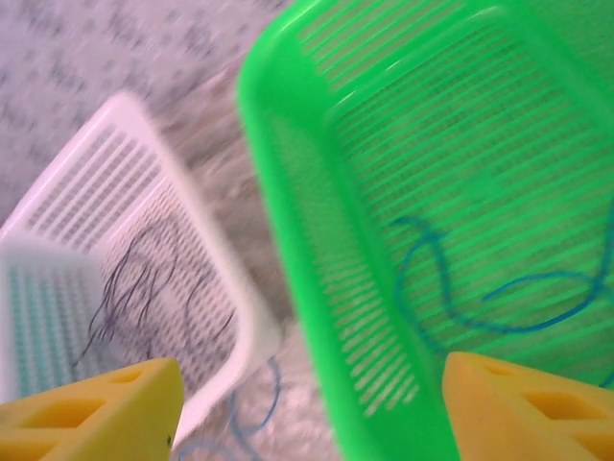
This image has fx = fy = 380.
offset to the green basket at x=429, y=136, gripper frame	103 mm right, 9 mm up, 252 mm forward
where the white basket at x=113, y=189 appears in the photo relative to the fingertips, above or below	above
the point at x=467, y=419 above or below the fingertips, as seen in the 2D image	below
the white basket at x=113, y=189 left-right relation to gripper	left
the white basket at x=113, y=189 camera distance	458 mm
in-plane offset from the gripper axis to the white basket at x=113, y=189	239 mm left, 77 mm down
